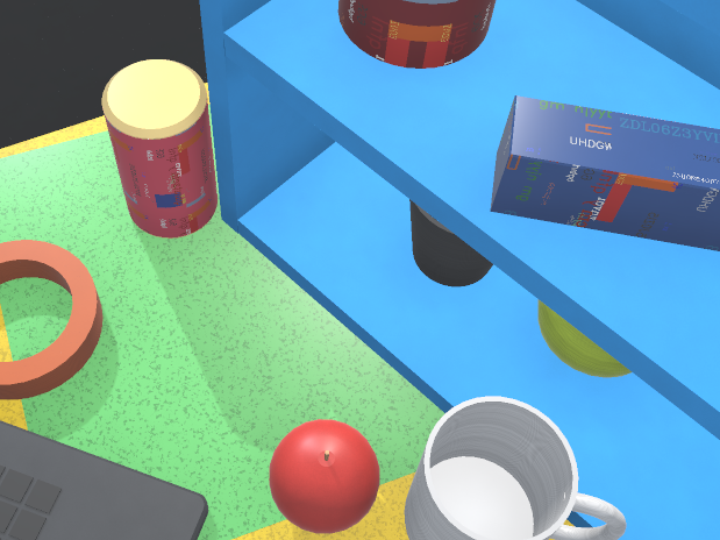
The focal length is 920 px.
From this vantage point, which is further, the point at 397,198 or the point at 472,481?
the point at 397,198

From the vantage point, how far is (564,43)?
50.5 centimetres

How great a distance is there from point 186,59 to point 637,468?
83.8 centimetres

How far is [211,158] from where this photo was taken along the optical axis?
0.619m

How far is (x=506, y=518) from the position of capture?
0.570 metres

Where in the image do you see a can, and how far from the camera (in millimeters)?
(162, 146), 564 millimeters

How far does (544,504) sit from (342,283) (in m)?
0.194

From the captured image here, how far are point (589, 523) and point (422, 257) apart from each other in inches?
7.63

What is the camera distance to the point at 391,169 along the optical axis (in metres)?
0.461

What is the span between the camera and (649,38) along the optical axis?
1.658 feet

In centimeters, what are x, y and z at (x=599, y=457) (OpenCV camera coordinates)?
(14.8, 11.6, 58.0)

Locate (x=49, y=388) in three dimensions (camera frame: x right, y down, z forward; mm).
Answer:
(-201, 77, 590)

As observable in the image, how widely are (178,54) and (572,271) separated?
87.0 centimetres

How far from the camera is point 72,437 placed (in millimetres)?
579

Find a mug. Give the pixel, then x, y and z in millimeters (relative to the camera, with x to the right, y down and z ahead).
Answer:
[497, 494], at (85, 138, 577)

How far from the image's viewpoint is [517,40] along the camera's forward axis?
1.655ft

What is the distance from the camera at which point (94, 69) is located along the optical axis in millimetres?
1135
